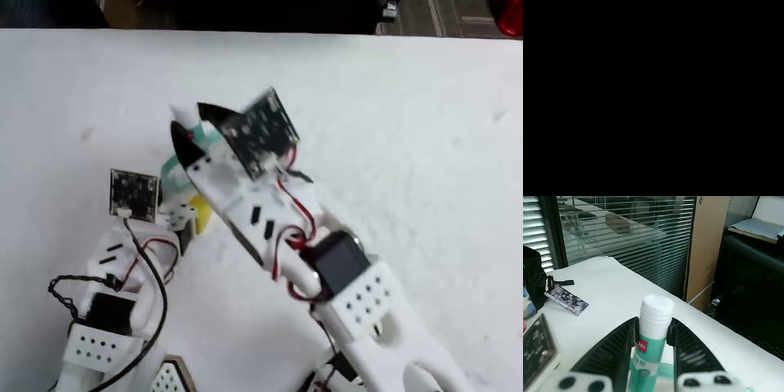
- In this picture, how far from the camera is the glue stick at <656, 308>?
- 12.5cm
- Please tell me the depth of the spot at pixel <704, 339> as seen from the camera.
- 47.0cm
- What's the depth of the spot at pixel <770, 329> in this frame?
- 57.7cm
